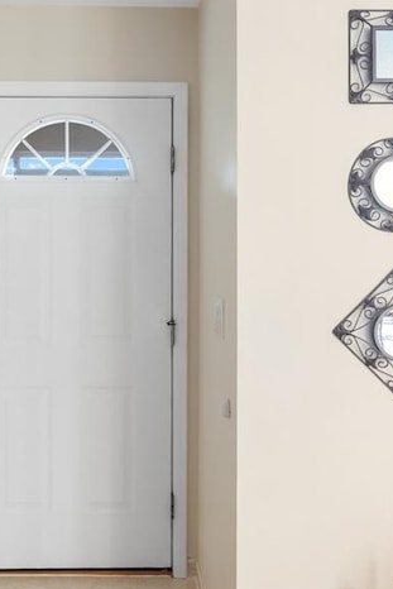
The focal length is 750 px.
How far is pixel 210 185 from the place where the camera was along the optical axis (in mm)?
2690

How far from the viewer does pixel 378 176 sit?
6.65 feet

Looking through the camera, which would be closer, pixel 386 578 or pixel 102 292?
pixel 386 578

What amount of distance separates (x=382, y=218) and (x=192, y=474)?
162 cm

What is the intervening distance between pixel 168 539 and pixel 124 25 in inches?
86.6

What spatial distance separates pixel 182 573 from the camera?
3.24 meters

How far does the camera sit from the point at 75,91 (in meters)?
3.12

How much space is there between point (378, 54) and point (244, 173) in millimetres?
476

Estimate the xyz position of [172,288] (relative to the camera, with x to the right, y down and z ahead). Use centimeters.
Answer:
(-10, -3, 320)

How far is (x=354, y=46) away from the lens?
2.01 metres

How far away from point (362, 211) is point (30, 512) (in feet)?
6.58

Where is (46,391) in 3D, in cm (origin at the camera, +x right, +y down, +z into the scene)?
(-64, 41, 319)

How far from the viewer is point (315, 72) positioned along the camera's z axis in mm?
2004

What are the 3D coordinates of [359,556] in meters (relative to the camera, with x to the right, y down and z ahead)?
(0.43, 0.70, 2.09)

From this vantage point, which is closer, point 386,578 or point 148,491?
point 386,578

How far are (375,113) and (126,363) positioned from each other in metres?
1.62

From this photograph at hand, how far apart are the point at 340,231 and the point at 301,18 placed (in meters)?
0.58

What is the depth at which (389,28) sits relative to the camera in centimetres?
200

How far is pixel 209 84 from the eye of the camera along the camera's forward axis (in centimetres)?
274

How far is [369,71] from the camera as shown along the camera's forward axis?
201 centimetres

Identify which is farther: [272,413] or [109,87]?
[109,87]
